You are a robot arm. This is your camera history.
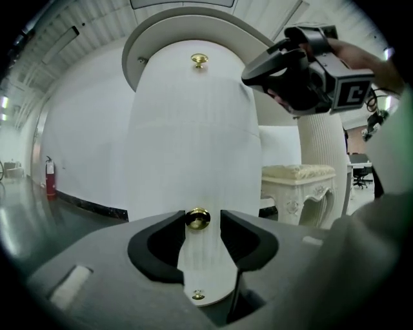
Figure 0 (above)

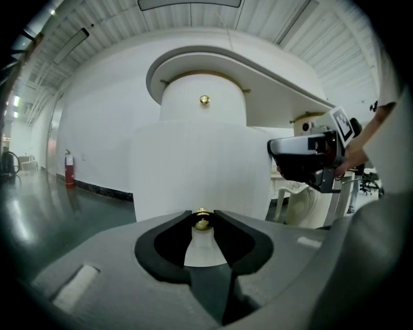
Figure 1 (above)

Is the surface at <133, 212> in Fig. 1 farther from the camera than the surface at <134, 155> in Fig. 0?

yes

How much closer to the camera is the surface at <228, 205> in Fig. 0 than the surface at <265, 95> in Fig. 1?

210mm

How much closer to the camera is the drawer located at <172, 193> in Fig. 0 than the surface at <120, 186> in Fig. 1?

631mm

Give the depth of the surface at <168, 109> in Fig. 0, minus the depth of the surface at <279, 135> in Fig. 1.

-672mm

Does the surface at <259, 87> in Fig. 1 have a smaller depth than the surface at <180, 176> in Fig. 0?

no

